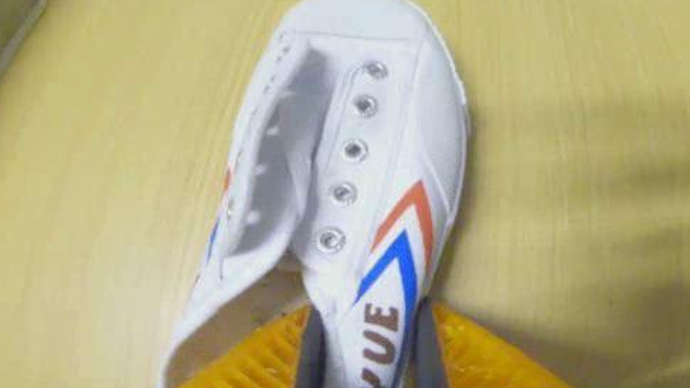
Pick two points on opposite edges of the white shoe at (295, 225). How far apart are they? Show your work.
Real size: about 7.4 cm
Endpoints: (221, 203), (434, 267)
Size in pixels = sqrt((434 - 221)^2 + (267 - 203)^2) = 222 px
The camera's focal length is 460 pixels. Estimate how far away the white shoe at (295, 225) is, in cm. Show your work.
Distance from the camera = focal length * real size / size in pixels = 460 * 7.4 / 222 = 15.3 cm
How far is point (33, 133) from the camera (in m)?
0.26
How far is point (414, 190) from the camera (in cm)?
15.3
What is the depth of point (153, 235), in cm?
20.8
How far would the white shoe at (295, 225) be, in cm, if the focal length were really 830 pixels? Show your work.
Distance from the camera = focal length * real size / size in pixels = 830 * 7.4 / 222 = 27.7 cm
